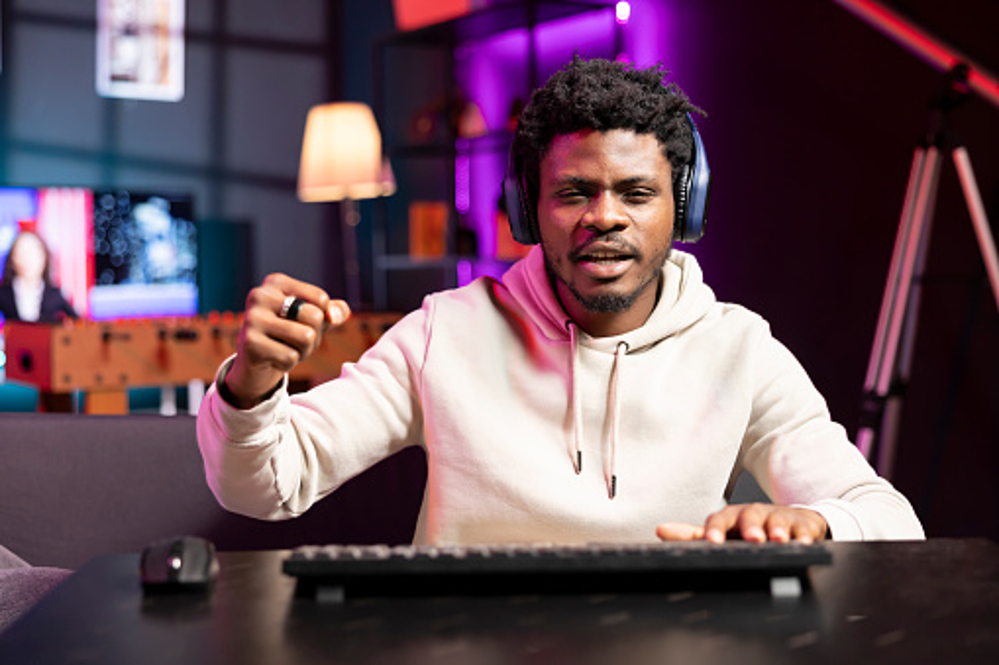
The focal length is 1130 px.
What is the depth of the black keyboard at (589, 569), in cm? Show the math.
Endpoints: (281, 566), (824, 566)
Real span ≈ 36.5 cm
Span in the image = 824 − 281 = 543 px
Distance = focal length × real span ÷ span in the image = 1130 × 36.5 ÷ 543 = 76.0 cm
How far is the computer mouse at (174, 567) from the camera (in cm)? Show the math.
Endpoints: (139, 564), (219, 565)
Real span ≈ 5.4 cm
Span in the image = √((219 − 139)² + (565 − 564)²) = 80 px
Distance = focal length × real span ÷ span in the image = 1130 × 5.4 ÷ 80 = 76.3 cm
